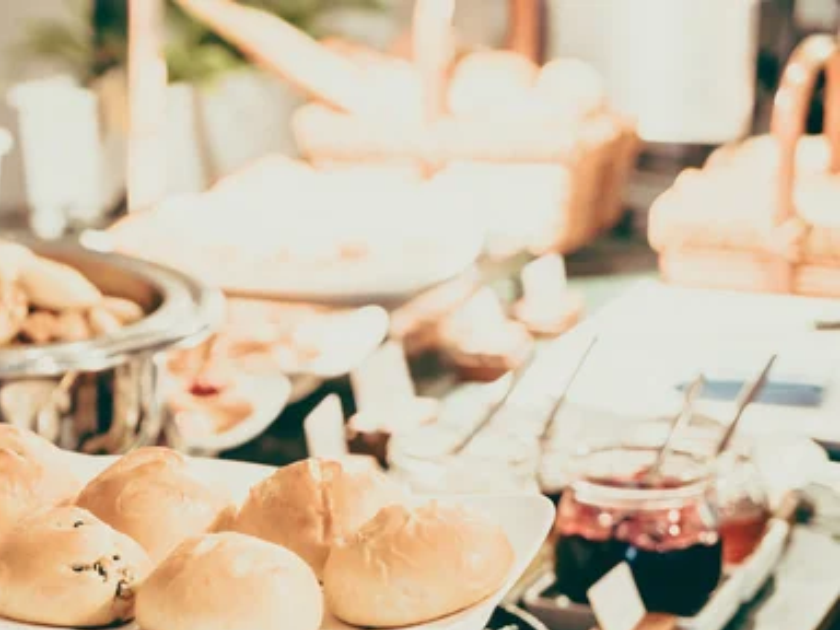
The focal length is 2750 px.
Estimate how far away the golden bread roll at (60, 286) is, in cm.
165.9
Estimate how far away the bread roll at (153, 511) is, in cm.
118.7
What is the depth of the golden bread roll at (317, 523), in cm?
117.5
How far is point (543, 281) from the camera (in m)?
2.22
